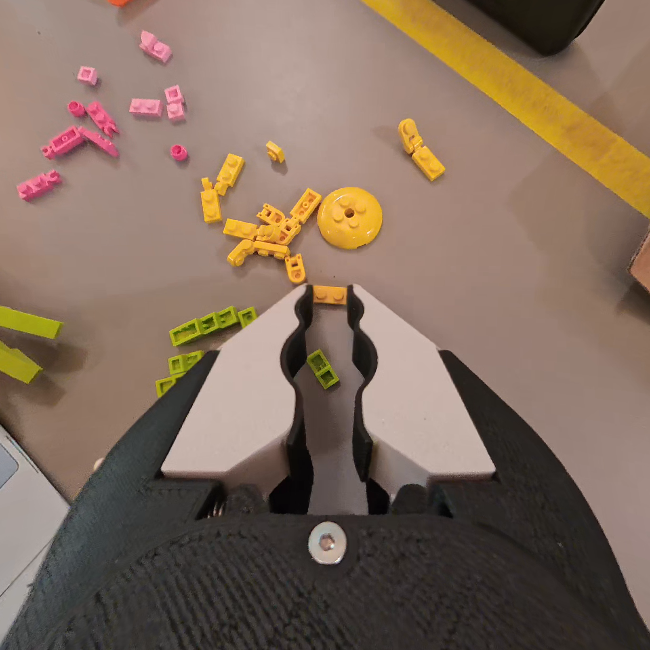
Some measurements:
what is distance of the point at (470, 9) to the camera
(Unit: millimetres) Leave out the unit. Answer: 169
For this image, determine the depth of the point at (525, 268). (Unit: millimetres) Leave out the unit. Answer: 149
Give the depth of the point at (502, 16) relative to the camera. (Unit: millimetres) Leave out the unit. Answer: 159
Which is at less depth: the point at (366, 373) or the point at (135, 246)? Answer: point at (366, 373)
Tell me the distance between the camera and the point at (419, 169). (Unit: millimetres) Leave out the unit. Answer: 160
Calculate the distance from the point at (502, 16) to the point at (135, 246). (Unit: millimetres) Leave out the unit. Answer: 221
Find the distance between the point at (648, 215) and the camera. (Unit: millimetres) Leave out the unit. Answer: 147
